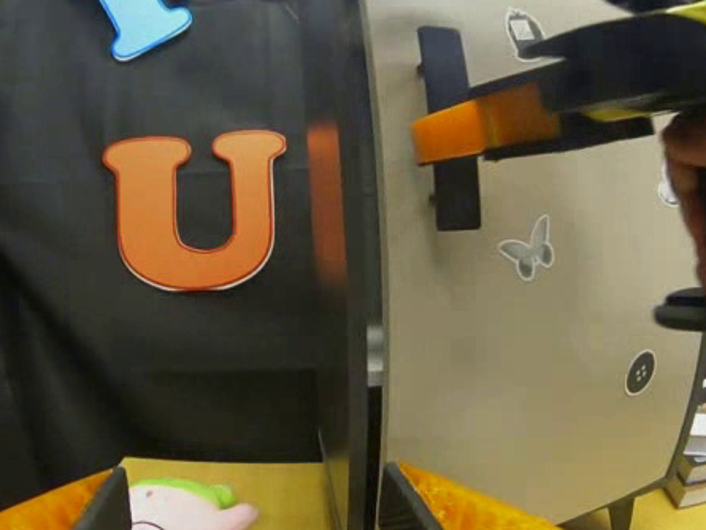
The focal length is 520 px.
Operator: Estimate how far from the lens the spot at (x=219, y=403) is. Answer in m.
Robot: 0.841m.
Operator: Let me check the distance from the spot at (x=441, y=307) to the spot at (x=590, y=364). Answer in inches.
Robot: 6.5in.
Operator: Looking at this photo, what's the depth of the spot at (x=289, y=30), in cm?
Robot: 81.6cm.
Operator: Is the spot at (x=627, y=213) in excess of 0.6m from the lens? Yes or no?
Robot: No.
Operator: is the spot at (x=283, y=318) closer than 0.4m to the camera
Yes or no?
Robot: No.
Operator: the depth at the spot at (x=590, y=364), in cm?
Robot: 39.2cm.
